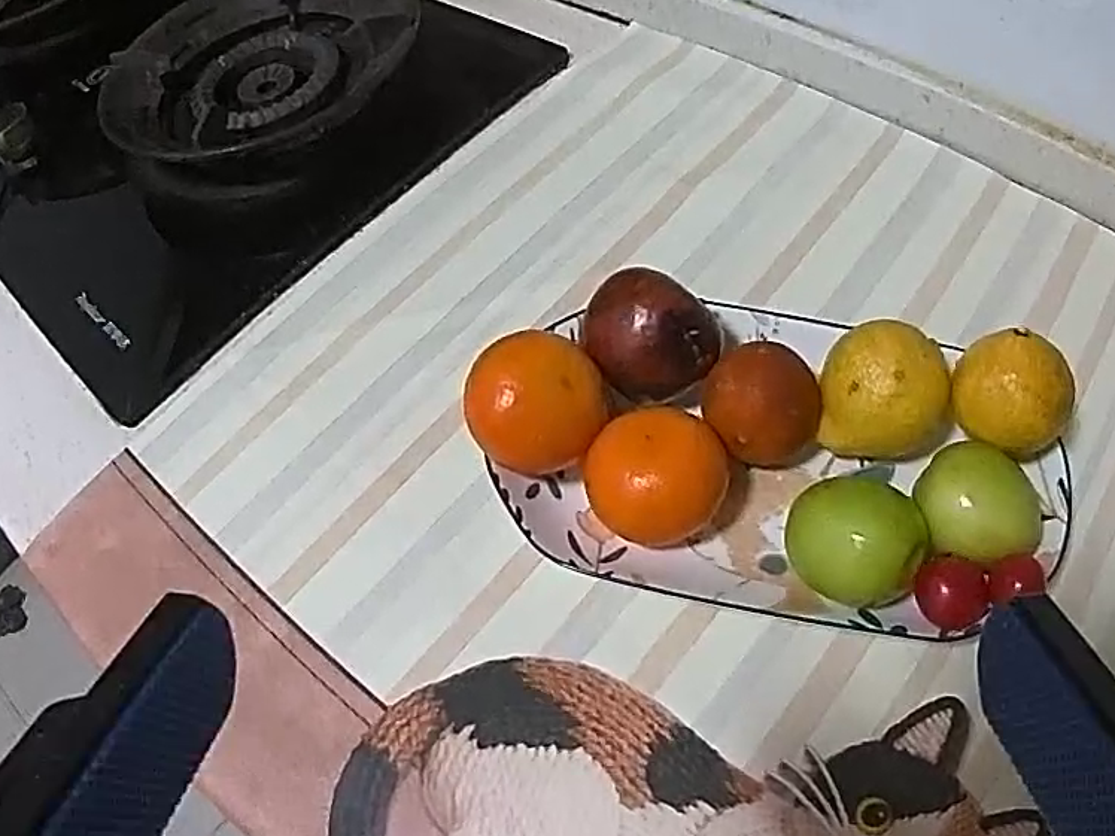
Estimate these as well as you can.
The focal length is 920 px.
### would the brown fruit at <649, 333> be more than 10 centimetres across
No

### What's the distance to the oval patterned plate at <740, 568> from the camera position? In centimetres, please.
Around 39.7 centimetres

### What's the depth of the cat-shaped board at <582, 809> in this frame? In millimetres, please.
Around 344 millimetres

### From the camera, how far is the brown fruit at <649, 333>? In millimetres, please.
Around 410 millimetres

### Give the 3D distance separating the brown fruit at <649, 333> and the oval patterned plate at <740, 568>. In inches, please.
Around 4.5 inches

